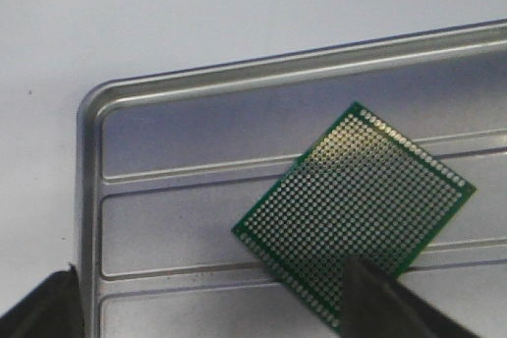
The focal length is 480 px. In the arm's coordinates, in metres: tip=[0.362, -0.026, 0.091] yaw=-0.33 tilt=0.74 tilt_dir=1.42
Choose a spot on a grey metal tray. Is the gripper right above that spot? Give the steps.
Grey metal tray: pixel (195, 331)
Going straight down, the gripper lands at: (247, 323)
Offset right in the picture ≈ -0.021 m
Offset up in the picture ≈ -0.003 m
Picture right, in the arm's axes = (cos(yaw), sin(yaw)) = (cos(-0.33), sin(-0.33)) = (0.946, -0.324)
Picture up, in the arm's axes = (-sin(yaw), cos(yaw)) = (0.324, 0.946)
Move = offset right × picture right + offset up × picture up = -0.021 × (0.946, -0.324) + (-0.003) × (0.324, 0.946) = (-0.021, 0.004) m
New position = tip + move = (0.362, -0.026) + (-0.021, 0.004) = (0.341, -0.022) m
Distance to move = √((-0.021)² + 0.004²) = 0.021 m
Lined up (within 0.02 m)? 0.021 ≥ 0.02, so no
